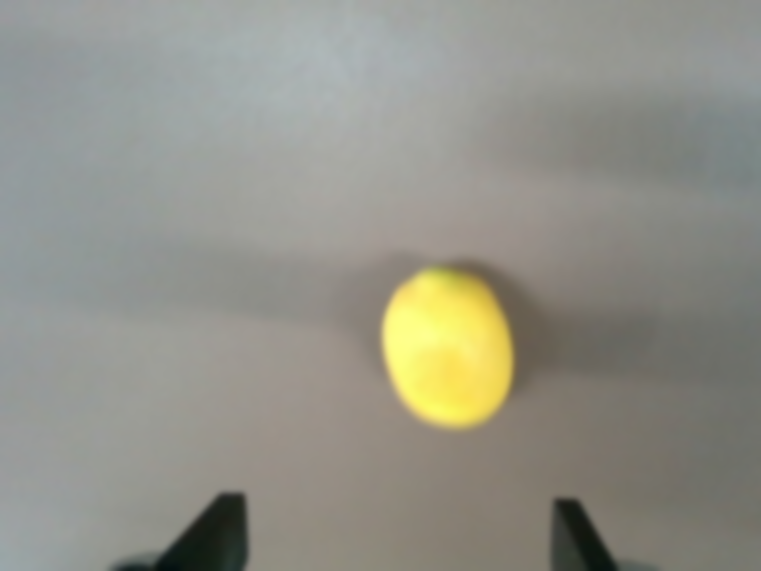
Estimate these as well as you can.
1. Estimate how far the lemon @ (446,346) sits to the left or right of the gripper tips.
For the fingers to line up with the lemon @ (446,346), the hand should shift 1.7 cm to the right.
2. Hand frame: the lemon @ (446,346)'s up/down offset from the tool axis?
In the wrist view, the vertical jog that puts the tool tip in line with the lemon @ (446,346) is 4.6 cm up.
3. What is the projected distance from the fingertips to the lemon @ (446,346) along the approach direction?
Looking down the gripper's axis, the fingertips are behind the lemon @ (446,346) by 8.4 cm.
